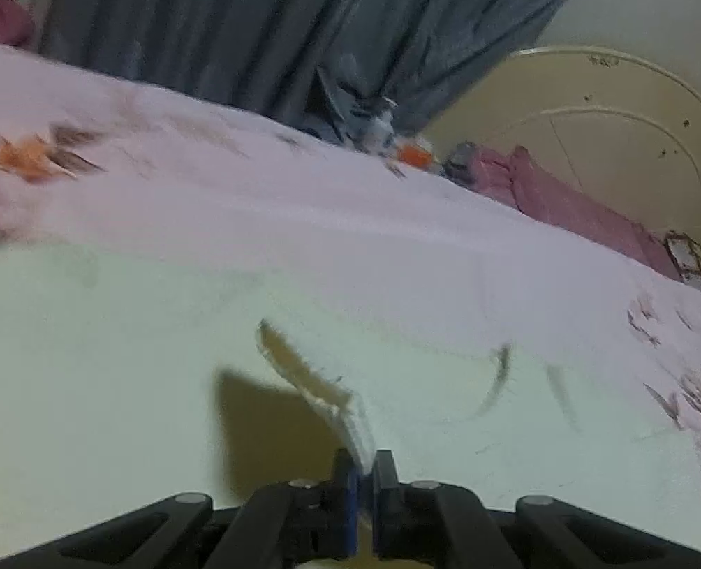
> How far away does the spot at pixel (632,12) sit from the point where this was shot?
1.367 meters
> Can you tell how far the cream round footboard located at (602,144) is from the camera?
1.654 meters
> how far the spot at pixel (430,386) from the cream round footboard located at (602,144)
1.726 meters
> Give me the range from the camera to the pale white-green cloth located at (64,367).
0.176 meters
